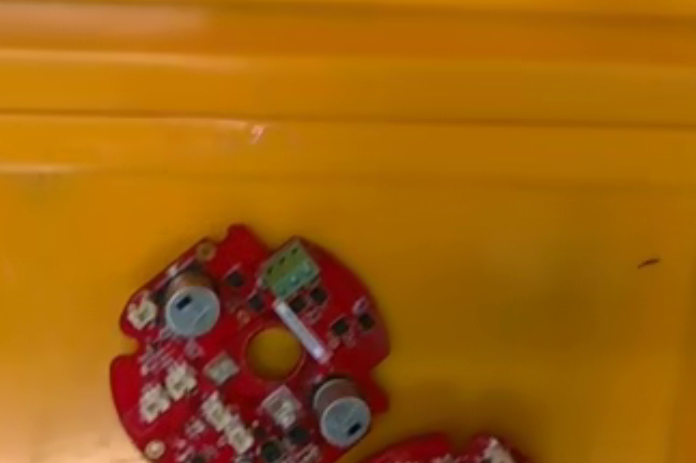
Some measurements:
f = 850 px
Judging by the image, how wide do you think the circuit board @ (195, 393) is? roughly 3.6 inches
Estimate the distance from the camera to the circuit board @ (195, 393). The depth is 10.9 inches.
